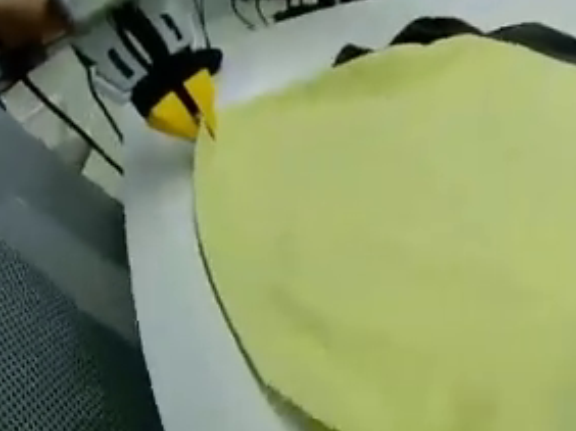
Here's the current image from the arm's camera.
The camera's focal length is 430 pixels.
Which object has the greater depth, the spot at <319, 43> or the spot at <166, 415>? the spot at <319, 43>
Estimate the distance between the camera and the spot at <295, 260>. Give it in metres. about 0.218 metres
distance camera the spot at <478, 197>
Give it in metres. about 0.218 metres
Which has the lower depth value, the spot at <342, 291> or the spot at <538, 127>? the spot at <342, 291>
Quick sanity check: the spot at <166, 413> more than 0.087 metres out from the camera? yes
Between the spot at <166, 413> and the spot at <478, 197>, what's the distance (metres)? about 0.193 metres
